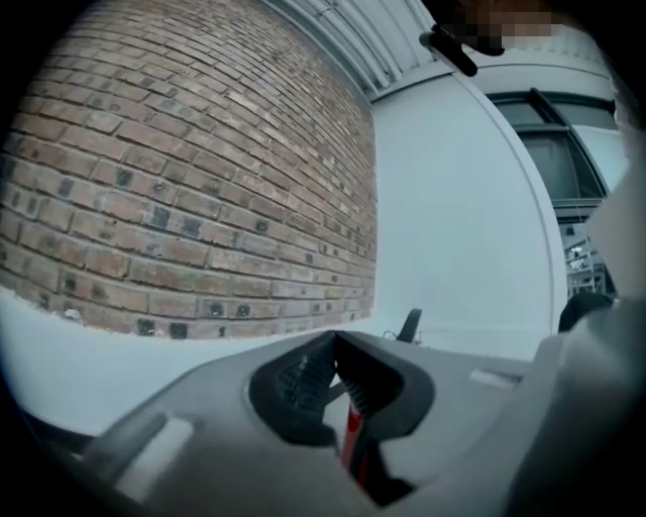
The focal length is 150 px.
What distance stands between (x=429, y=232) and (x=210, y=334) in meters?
1.074

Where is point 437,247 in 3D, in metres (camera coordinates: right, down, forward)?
(0.622, -0.049, 0.761)

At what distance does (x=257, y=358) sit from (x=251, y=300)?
36.4 cm

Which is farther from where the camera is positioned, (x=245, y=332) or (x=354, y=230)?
(x=354, y=230)

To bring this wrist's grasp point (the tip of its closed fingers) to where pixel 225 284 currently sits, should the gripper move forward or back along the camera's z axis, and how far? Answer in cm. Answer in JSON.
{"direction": "forward", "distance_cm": 21.8}

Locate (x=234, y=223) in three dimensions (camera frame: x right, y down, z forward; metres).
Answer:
(-0.242, -0.085, 0.352)

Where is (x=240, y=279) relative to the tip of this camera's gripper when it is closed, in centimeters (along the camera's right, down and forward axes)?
(-23.5, 0.6, 24.8)

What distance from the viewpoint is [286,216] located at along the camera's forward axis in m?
0.473

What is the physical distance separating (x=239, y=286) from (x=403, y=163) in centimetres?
128.1

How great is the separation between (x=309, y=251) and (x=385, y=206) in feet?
2.439

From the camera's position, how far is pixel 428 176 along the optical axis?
0.853m

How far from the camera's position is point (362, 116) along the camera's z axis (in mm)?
1038

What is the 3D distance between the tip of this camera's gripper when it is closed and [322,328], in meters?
0.519

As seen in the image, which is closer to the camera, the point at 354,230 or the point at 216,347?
the point at 216,347

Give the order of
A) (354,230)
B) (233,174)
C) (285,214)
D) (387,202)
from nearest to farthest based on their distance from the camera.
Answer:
(233,174) < (285,214) < (354,230) < (387,202)

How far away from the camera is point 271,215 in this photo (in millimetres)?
433

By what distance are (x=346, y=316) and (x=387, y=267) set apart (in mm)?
423

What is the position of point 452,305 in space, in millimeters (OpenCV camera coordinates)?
(654, 259, 651)

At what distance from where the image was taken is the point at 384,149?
1.104 m

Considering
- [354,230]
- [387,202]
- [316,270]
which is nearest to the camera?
[316,270]

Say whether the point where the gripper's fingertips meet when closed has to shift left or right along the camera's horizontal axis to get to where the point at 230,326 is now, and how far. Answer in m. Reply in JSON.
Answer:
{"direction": "left", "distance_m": 0.255}

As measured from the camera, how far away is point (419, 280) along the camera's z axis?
0.789 m

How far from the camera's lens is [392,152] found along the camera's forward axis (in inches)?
41.35

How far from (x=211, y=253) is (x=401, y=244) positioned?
940 mm

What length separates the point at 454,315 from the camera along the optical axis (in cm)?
63.2

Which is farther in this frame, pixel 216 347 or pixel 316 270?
pixel 316 270

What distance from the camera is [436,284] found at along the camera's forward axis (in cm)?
72.8
